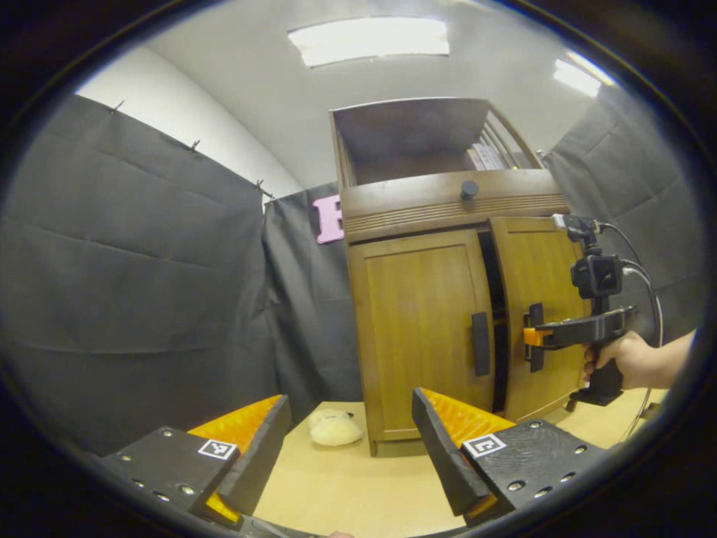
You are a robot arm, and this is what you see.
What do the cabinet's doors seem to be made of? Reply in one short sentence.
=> They seem to be made of wood.
What is the Euclidean distance between the shoe cabinet located at x=417, y=329 and the surface at x=385, y=376?
=> 12.5 centimeters
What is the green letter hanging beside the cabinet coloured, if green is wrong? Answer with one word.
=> Pink
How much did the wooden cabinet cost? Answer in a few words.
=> Can't tell from the photo.
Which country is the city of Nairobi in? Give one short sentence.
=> Nairobi is in Kenya.
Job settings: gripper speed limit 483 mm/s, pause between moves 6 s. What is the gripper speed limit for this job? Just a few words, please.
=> 483 mm/s
Which one is more in the foreground, the surface at x=358, y=229 or the surface at x=511, y=317?
=> the surface at x=511, y=317
